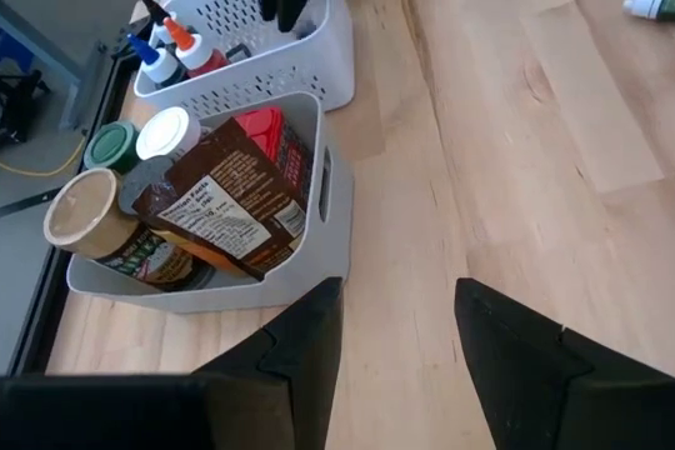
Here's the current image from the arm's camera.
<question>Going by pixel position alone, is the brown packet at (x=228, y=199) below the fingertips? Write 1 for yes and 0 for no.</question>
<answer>0</answer>
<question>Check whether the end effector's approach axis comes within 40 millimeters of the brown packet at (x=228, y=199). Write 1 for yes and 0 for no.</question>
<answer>0</answer>
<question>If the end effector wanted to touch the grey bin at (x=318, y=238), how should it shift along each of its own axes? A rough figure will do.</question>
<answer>39 millimeters left, 35 millimeters down and 136 millimeters forward</answer>
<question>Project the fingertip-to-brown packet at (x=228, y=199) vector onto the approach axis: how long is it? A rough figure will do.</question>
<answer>Roughly 148 millimeters</answer>
